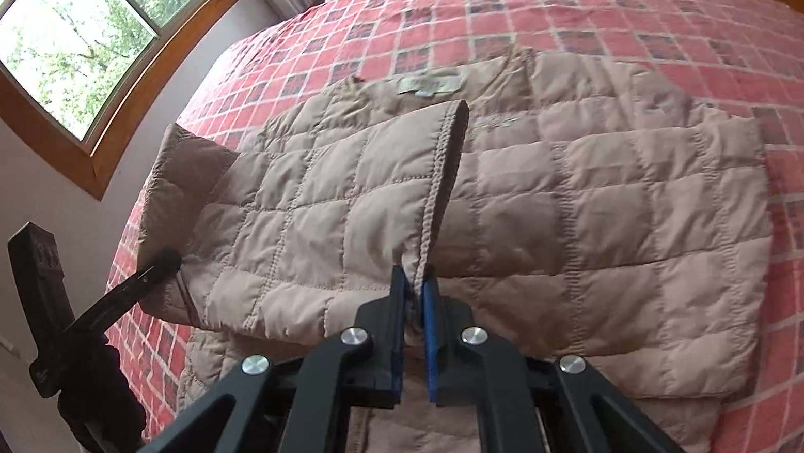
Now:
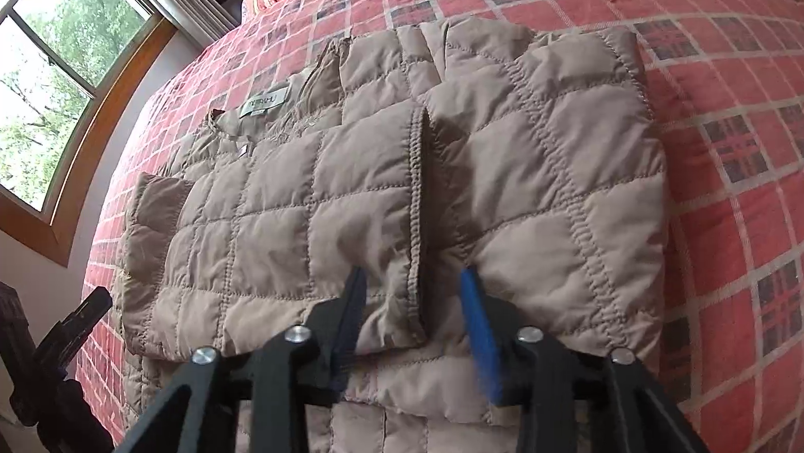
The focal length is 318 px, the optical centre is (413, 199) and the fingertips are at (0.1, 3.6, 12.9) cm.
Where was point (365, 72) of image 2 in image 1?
[561, 91]
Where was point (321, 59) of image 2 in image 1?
[507, 62]
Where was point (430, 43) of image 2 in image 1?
[617, 82]
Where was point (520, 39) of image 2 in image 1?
[686, 104]
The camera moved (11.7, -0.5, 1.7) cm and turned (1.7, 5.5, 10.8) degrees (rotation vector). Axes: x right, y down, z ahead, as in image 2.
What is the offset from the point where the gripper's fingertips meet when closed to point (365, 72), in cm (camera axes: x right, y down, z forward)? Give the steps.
Match in image 1: (561, 91)
Lens distortion: too large to triangulate
Depth ≈ 22.9 cm
Right of the camera ≈ -3.7 cm
Down from the camera ≈ -9.8 cm
From the fingertips = (right, down, depth) − fingertips = (-3.7, -9.8, 22.9) − (0.1, 3.6, 12.9) = (-3.8, -13.4, 10.0) cm
Would closing now pinch that exact spot? no
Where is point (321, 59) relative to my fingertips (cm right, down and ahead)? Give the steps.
Match in image 1: (507, 62)
Lens distortion: too large to triangulate
Depth ≈ 25.7 cm
Right of the camera ≈ -8.2 cm
Down from the camera ≈ -12.5 cm
From the fingertips = (right, down, depth) − fingertips = (-8.2, -12.5, 25.7) − (0.1, 3.6, 12.9) = (-8.3, -16.1, 12.8) cm
Would closing now pinch that exact spot? no
